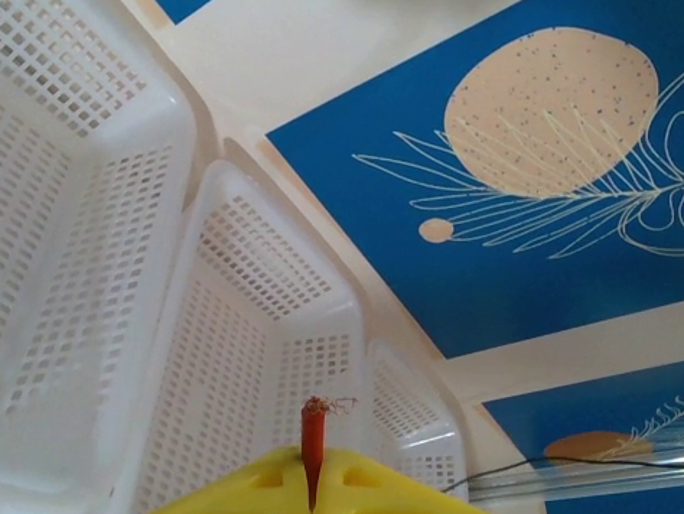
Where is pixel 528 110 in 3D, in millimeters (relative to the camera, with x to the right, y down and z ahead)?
(160, -126, 500)

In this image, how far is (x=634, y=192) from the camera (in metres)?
0.557

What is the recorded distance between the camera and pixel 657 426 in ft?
2.852

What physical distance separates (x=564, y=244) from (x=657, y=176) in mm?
109

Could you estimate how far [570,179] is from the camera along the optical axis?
552mm

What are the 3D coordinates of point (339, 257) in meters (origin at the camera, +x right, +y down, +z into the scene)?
(-0.003, 0.001, 0.647)

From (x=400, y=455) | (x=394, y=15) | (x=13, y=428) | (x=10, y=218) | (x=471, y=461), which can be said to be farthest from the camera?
(x=471, y=461)

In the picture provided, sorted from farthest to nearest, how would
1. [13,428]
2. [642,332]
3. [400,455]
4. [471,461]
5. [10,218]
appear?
[471,461] → [400,455] → [642,332] → [10,218] → [13,428]

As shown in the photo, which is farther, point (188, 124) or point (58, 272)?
point (188, 124)

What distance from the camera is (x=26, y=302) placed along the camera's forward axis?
0.391 metres

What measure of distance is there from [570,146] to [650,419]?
0.533 meters

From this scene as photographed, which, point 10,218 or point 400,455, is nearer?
point 10,218

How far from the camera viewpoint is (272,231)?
1.834 feet

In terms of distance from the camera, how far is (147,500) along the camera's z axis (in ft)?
1.409

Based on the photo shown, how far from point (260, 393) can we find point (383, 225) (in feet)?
0.724

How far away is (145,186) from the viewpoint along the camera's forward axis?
1.441 feet

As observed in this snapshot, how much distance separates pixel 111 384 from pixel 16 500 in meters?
0.090

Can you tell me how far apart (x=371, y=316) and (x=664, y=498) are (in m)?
0.594

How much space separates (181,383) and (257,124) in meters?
0.247

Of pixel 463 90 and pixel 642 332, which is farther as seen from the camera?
pixel 642 332

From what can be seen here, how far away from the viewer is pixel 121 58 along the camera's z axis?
17.28 inches

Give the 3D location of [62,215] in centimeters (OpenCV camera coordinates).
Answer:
(-22.5, -3.3, 44.3)

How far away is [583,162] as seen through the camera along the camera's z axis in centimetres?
53.6
